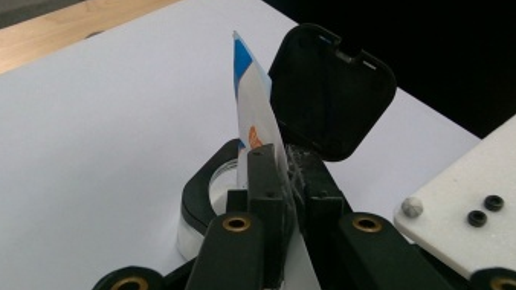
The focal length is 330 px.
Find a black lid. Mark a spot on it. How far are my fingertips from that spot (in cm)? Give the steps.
Where the fingertips would meet: pixel (277, 173), depth ≈ 11.2 cm
Black lid: pixel (333, 87), depth ≈ 20.0 cm
Ahead = object depth - fingertip depth = 20.0 - 11.2 = 8.8 cm
Right of the fingertips ≈ 4.2 cm
Down from the fingertips ≈ -5.1 cm
Straight-line distance = √(ahead² + right² + down²) = √(8.8² + 4.2² + (-5.1)²) = 11.0 cm
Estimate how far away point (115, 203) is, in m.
0.27
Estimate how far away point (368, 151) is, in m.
0.37
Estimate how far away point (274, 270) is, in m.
0.09
